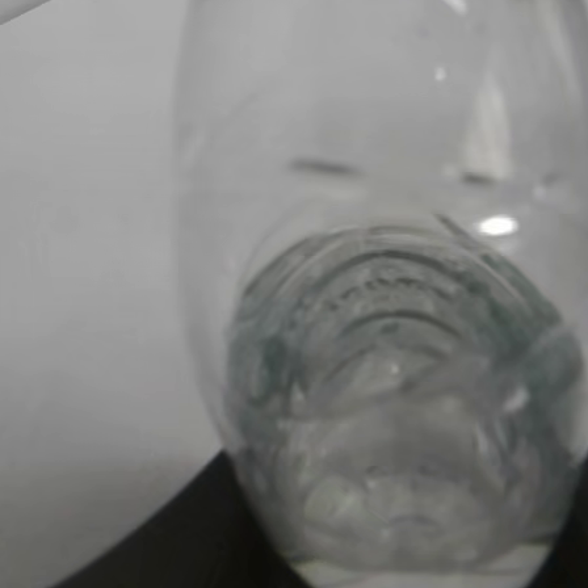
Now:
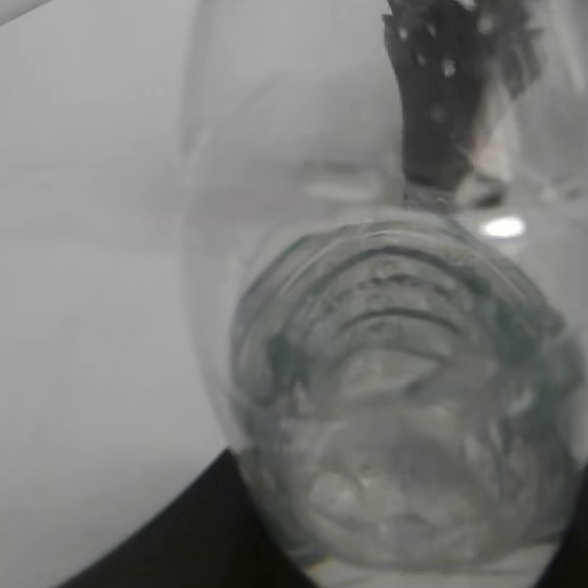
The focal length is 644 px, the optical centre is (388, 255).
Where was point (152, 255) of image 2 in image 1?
[151, 253]
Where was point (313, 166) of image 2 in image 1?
[311, 165]
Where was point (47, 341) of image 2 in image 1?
[45, 339]
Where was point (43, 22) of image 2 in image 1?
[43, 21]
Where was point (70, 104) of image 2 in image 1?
[69, 103]
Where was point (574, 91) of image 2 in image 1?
[571, 93]
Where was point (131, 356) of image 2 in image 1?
[129, 354]
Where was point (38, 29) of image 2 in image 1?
[38, 28]
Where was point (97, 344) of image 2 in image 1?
[95, 342]
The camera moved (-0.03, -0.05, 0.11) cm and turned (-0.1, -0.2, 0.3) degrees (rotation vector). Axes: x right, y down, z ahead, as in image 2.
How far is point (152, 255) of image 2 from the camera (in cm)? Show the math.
Match in image 1: (151, 253)
Lens distortion: small
Corrected for the turn = (151, 253) rotated by (0.1, 0.2, -0.3) degrees = (154, 253)
Disparity in x = 154 − 152 = 2 px, too small to triangulate
Depth ≈ 25.4 cm
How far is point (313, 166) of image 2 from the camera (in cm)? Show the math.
Match in image 1: (311, 165)
Lens distortion: small
Corrected for the turn = (311, 165) rotated by (0.1, 0.2, -0.3) degrees = (313, 164)
Disparity in y = 164 − 166 = -2 px, too small to triangulate
Depth ≈ 32.4 cm
